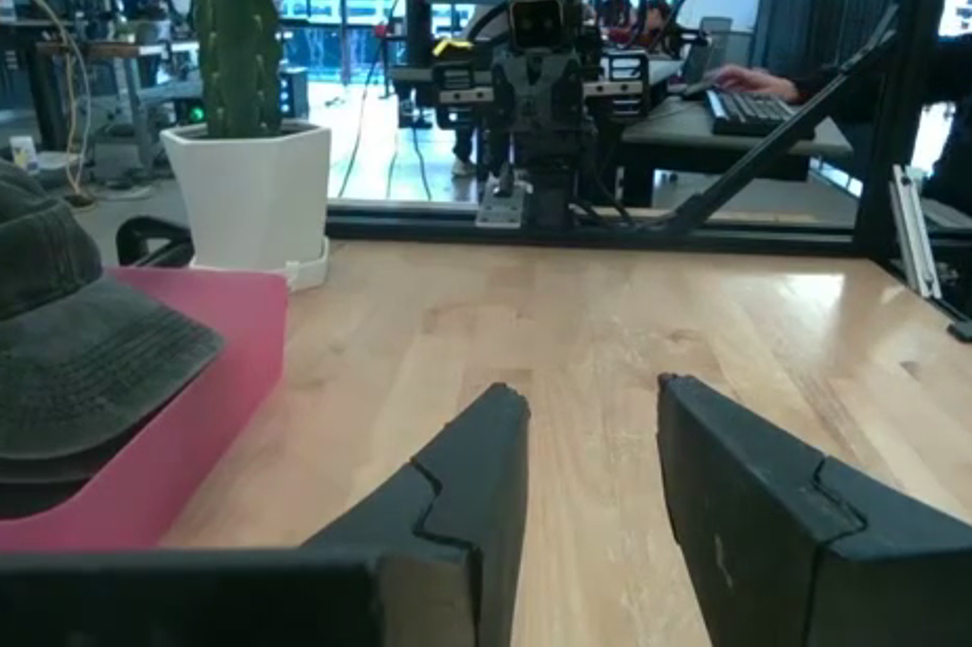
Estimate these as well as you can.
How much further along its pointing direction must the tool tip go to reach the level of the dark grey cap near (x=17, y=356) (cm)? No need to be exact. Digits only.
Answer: 17
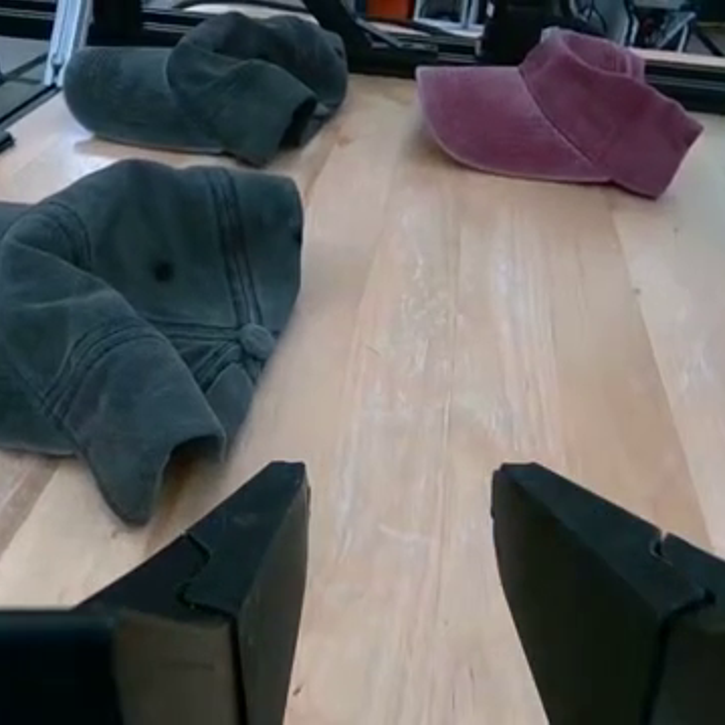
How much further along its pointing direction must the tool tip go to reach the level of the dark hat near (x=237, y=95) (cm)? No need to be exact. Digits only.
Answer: 37
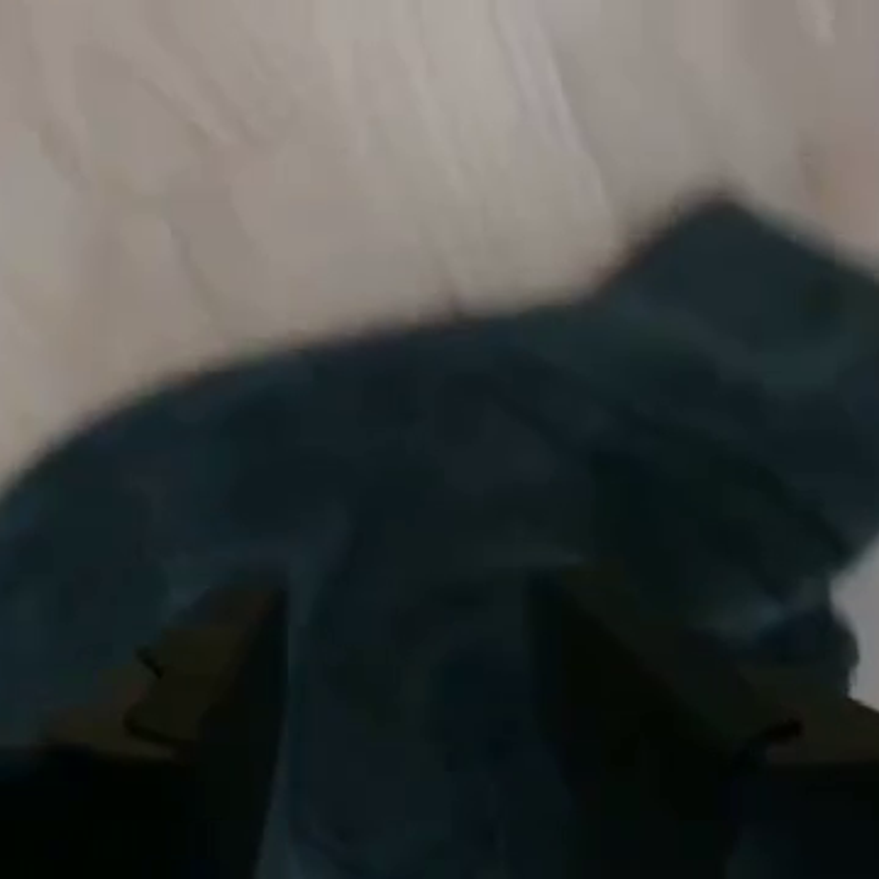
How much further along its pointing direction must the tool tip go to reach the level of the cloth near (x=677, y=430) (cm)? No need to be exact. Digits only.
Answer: 2
